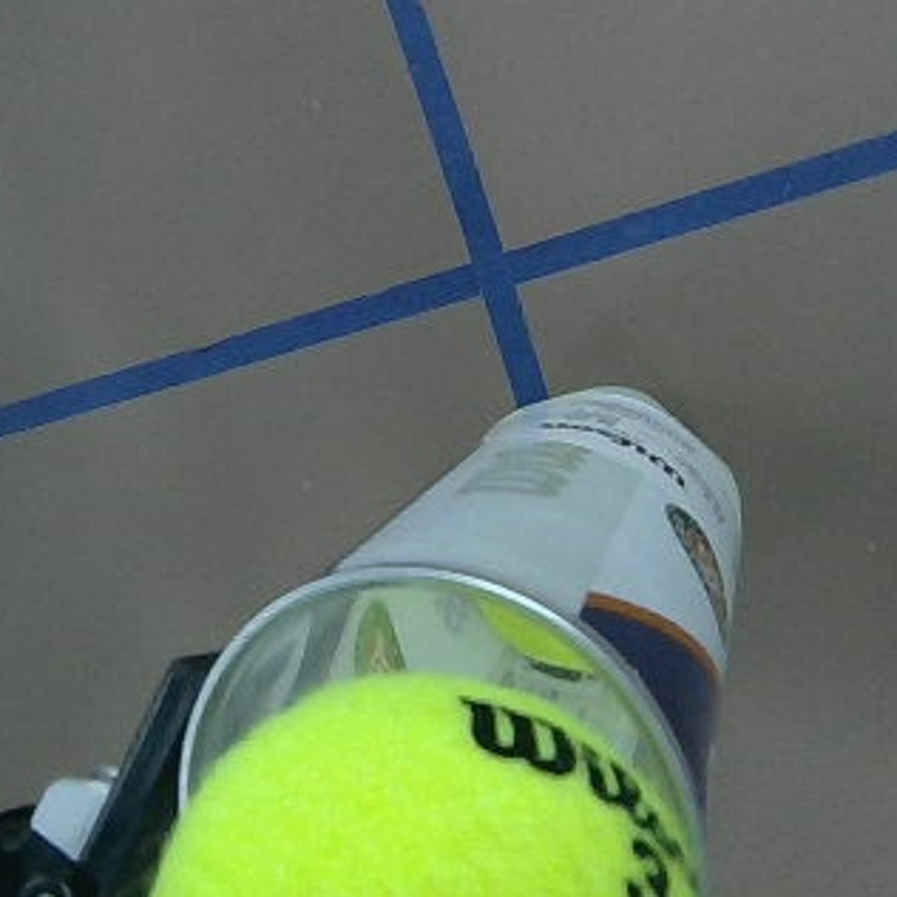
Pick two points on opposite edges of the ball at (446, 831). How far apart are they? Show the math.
Physical size ~ 5.5 cm
Edge pixels: (171, 831), (685, 831)
Size in the image = 685 - 171 = 514 px
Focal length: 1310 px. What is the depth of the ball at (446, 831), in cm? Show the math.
Distance from the camera = focal length * physical size / size in the image = 1310 * 5.5 / 514 = 14.0 cm
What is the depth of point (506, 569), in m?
0.196
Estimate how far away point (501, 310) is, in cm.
38.8
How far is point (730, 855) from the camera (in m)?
0.382
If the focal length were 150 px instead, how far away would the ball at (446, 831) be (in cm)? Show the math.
Distance from the camera = focal length * physical size / size in the image = 150 * 5.5 / 514 = 1.6 cm
